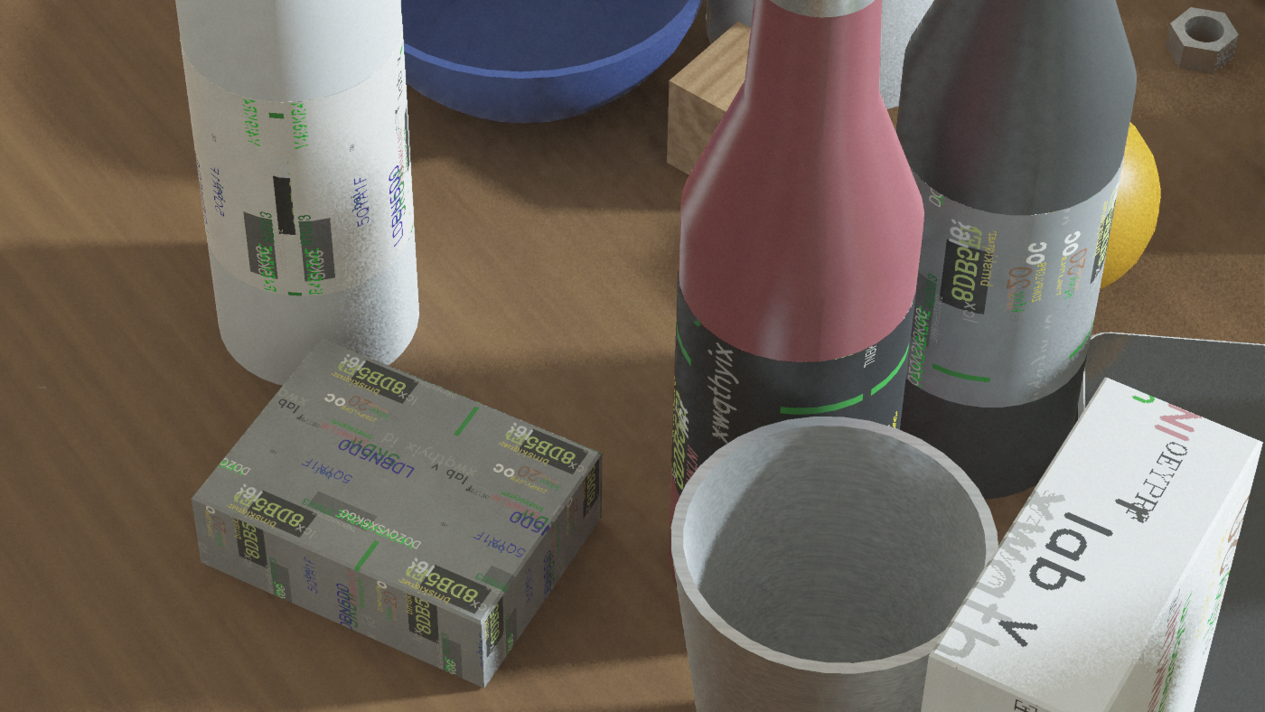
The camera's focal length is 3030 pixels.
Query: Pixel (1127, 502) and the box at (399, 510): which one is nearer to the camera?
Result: Pixel (1127, 502).
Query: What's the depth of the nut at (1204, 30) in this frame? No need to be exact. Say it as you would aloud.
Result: Ninety-nine centimetres.
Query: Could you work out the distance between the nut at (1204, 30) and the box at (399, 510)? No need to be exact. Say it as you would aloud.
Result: Thirty-four centimetres.
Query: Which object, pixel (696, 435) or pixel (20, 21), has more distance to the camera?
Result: Pixel (20, 21).
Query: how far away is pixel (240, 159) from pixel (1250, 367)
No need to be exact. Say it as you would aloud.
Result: Thirty centimetres.
